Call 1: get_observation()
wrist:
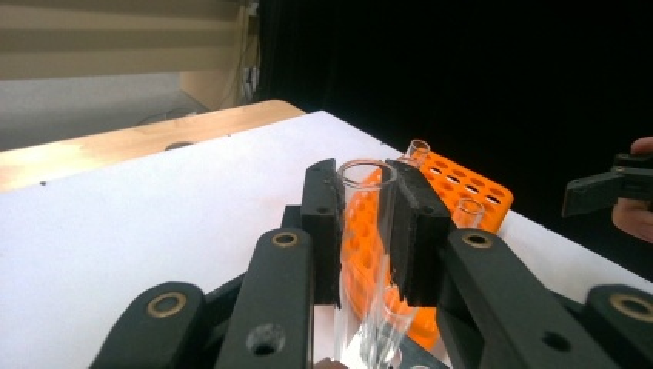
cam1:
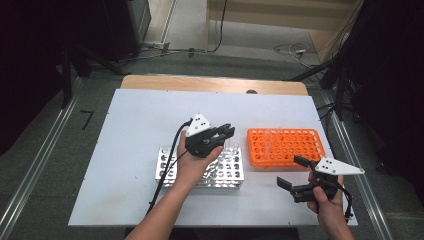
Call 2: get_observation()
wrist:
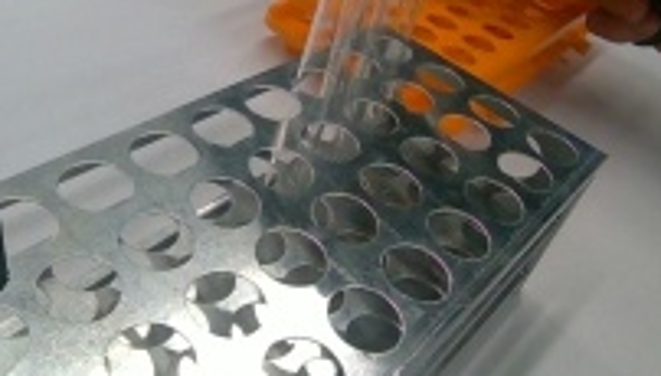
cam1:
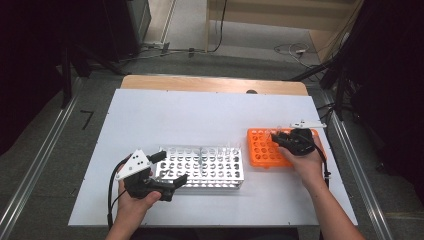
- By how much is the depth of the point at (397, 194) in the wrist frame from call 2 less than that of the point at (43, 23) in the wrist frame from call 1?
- 95.9 centimeters
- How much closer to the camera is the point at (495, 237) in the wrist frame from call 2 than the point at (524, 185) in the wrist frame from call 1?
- 70.8 centimeters
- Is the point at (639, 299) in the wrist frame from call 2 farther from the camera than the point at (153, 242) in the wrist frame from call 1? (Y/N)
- Y
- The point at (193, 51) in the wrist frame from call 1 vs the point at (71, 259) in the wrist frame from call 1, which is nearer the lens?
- the point at (71, 259) in the wrist frame from call 1
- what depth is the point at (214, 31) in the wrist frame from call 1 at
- about 159.5 centimeters
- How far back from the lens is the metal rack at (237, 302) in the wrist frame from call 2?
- about 16.5 centimeters
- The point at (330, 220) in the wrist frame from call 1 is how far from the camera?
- about 7.9 centimeters
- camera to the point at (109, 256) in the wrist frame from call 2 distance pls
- about 16.4 centimeters
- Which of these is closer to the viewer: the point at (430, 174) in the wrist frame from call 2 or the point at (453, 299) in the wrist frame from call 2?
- the point at (453, 299) in the wrist frame from call 2
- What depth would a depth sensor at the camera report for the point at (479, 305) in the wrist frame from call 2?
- about 20.5 centimeters
